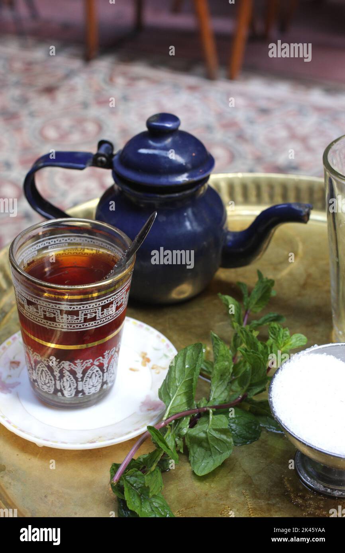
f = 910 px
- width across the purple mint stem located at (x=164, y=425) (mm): 4
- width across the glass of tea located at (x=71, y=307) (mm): 61
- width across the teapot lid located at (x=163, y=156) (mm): 62
